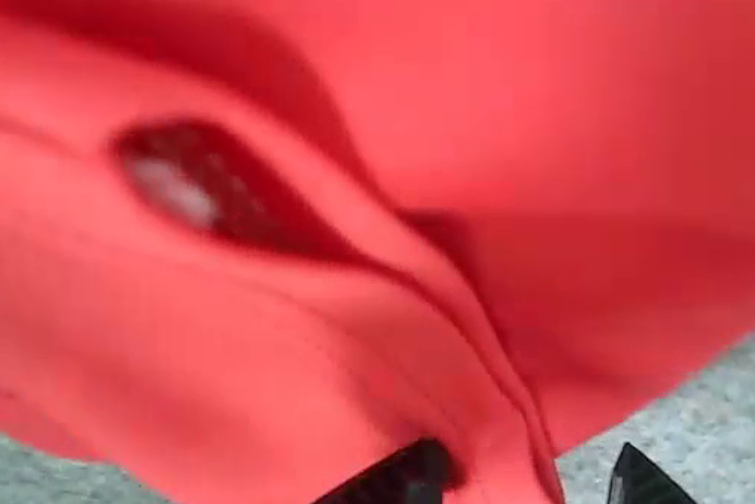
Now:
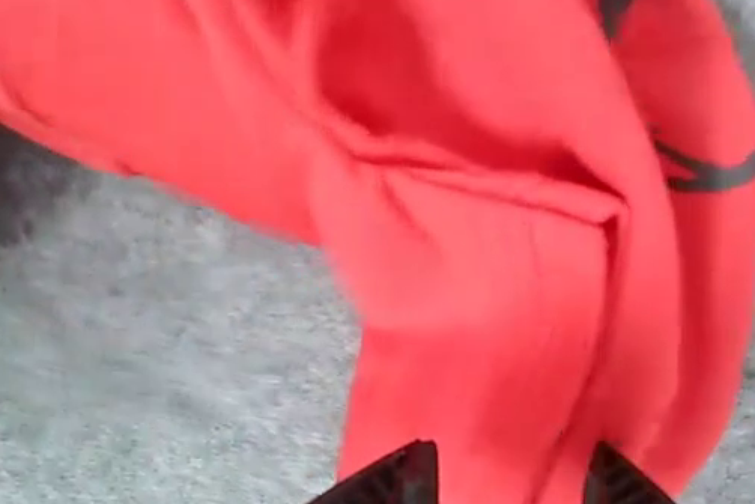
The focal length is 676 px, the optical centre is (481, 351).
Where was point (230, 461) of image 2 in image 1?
out of view
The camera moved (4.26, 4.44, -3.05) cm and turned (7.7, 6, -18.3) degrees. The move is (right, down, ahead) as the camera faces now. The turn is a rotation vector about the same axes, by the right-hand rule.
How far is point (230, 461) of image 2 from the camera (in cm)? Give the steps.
Same point in image 1: out of view, so can't triangulate
Depth ≈ 19.7 cm
